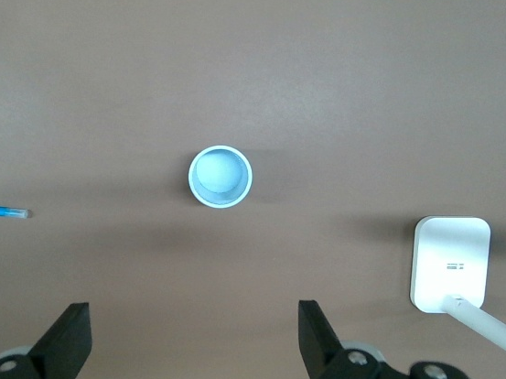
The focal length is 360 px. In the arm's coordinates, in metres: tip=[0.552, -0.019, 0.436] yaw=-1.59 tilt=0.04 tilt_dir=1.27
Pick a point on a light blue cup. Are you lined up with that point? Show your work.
Light blue cup: pixel (220, 173)
Going straight down, the gripper lands at: (219, 188)
Gap right in the image ≈ 0.003 m
Gap up in the image ≈ 0.025 m
Image right, in the arm's axes = (cos(yaw), sin(yaw)) = (cos(-1.59), sin(-1.59)) = (-0.019, -1.000)
Image up, in the arm's axes = (-sin(yaw), cos(yaw)) = (1.000, -0.019)
Move = gap right × image right + gap up × image up = 0.003 × (-0.019, -1.000) + 0.025 × (1.000, -0.019) = (0.025, -0.003) m
New position = tip + move = (0.552, -0.019) + (0.025, -0.003) = (0.577, -0.022) m
Length of the move = √(0.025² + (-0.003)²) = 0.025 m
Lined up (within 0.02 m)? 0.025 ≥ 0.02, so no
